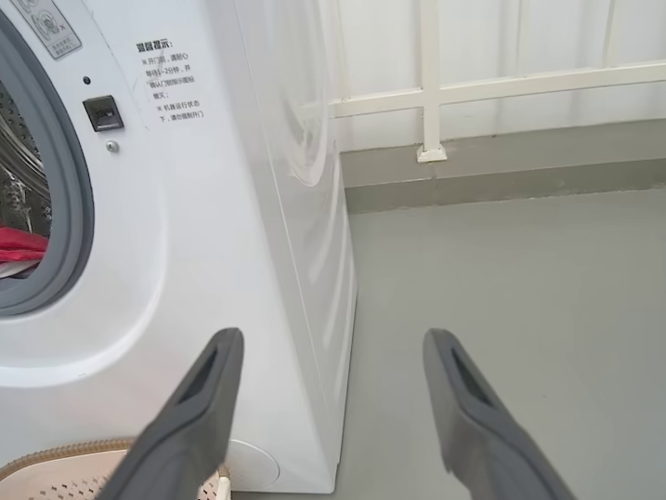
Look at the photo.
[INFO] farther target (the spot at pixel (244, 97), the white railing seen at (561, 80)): The white railing seen at (561, 80).
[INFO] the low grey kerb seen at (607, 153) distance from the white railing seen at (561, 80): 21.0 centimetres.
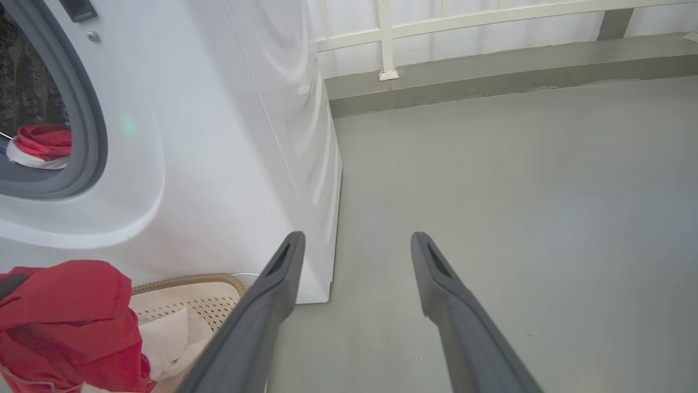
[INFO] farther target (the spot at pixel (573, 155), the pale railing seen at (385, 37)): The pale railing seen at (385, 37).
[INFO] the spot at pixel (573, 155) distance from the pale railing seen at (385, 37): 73.1 centimetres.
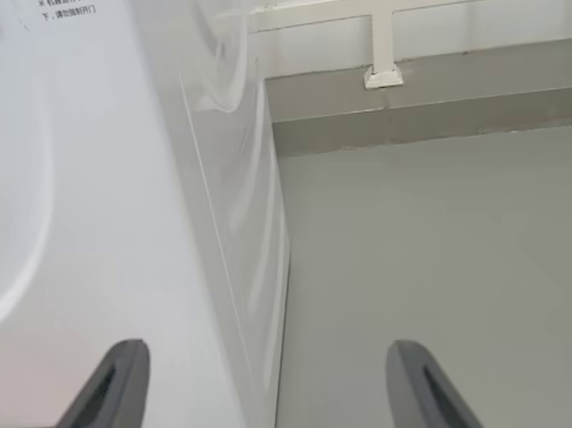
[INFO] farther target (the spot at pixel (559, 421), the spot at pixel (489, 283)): The spot at pixel (489, 283).
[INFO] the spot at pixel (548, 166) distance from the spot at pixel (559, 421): 55.0 centimetres.
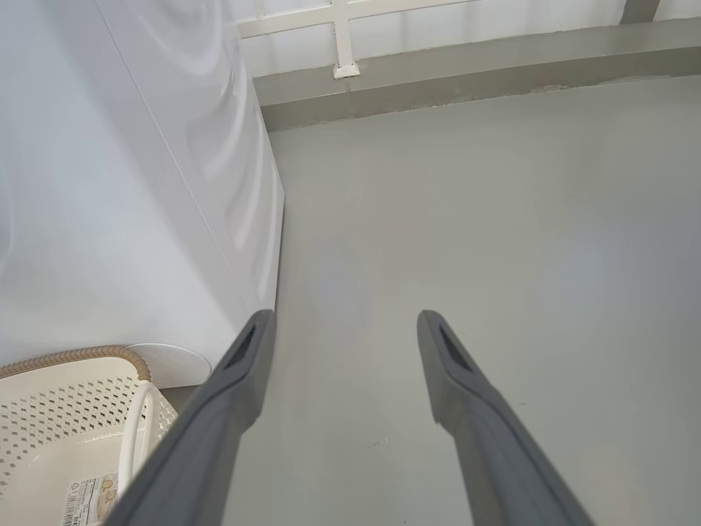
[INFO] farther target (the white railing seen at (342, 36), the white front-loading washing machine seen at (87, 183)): The white railing.
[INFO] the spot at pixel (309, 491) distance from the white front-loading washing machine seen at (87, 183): 36.9 centimetres.
